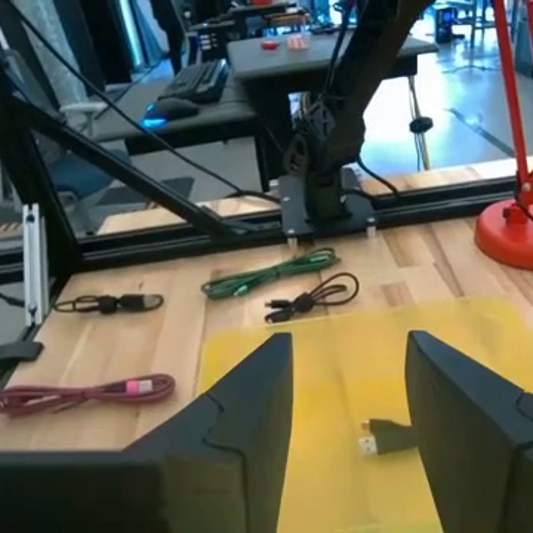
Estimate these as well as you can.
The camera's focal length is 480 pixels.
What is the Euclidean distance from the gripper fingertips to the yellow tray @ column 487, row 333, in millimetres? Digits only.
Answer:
343
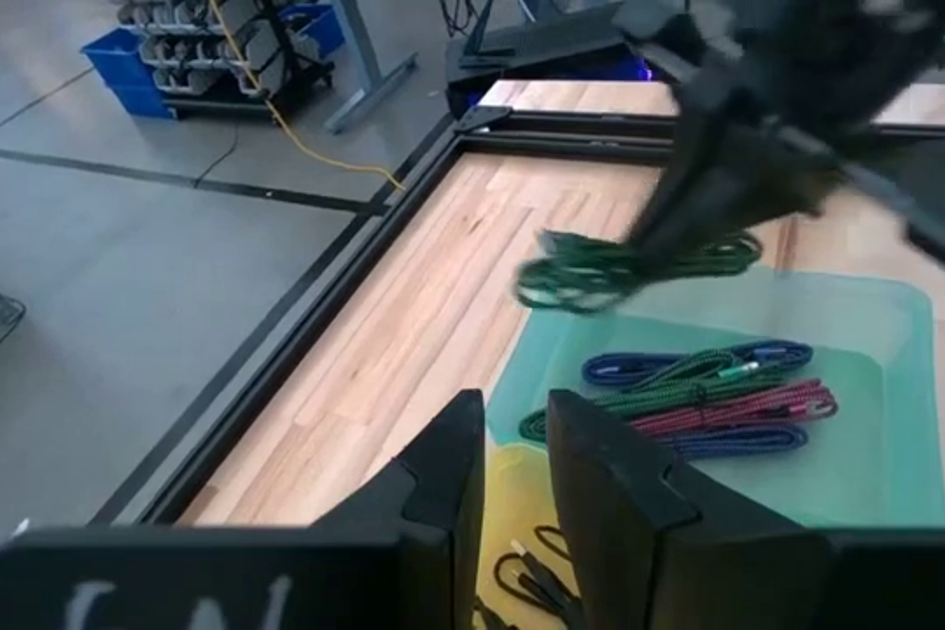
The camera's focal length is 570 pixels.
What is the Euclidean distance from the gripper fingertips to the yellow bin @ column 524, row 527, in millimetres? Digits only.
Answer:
306
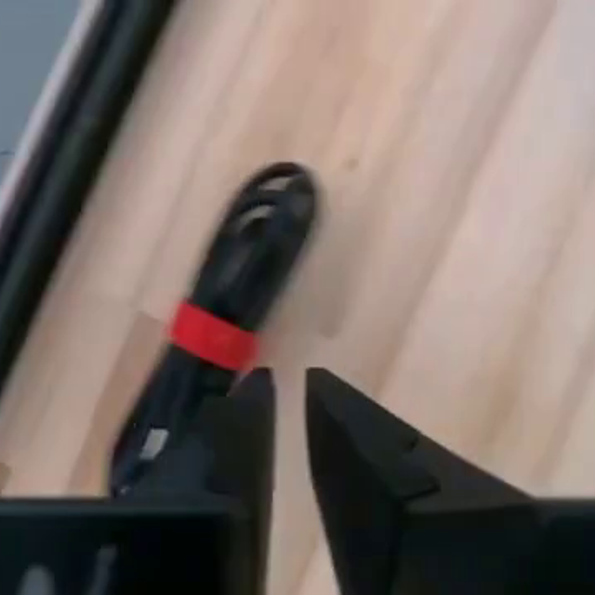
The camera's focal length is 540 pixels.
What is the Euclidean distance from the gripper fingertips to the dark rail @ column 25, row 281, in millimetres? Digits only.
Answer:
124
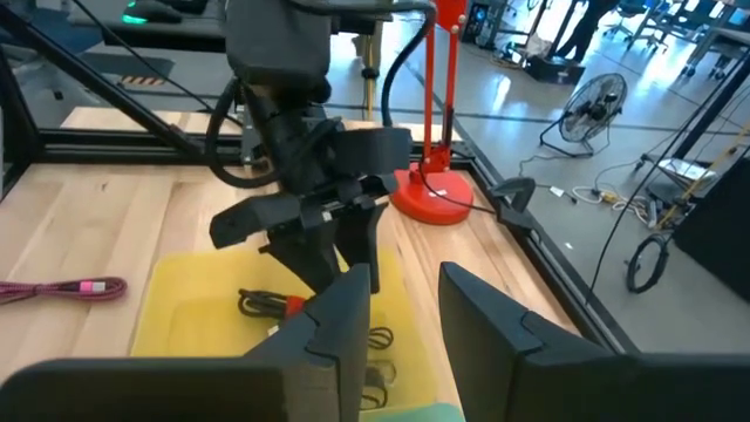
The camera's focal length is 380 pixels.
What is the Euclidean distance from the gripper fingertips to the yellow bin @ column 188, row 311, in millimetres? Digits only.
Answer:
385
